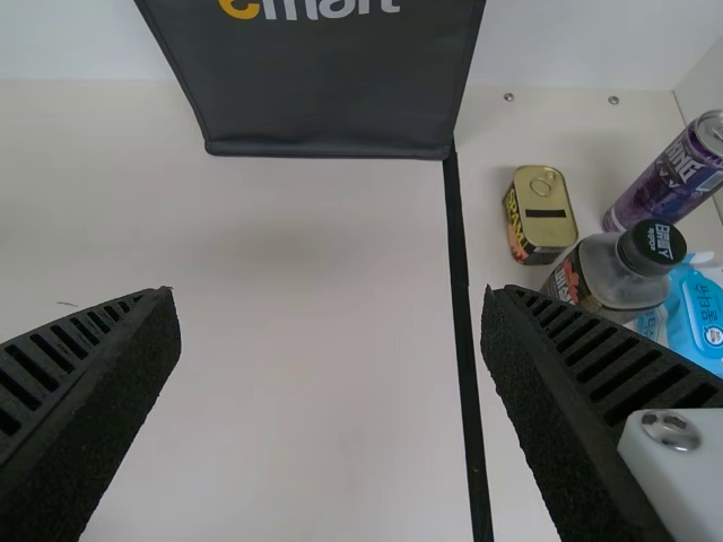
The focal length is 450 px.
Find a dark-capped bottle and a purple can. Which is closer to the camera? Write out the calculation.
Dark-capped bottle: at (623, 271), depth ≈ 33.9 cm
Purple can: at (673, 174), depth ≈ 40.7 cm
Depths: 33.9 < 40.7
Closer to the camera: dark-capped bottle
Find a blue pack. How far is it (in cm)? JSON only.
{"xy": [695, 321], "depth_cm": 37.3}
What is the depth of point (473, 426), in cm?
41.5
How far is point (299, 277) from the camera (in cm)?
47.6
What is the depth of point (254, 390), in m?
0.43
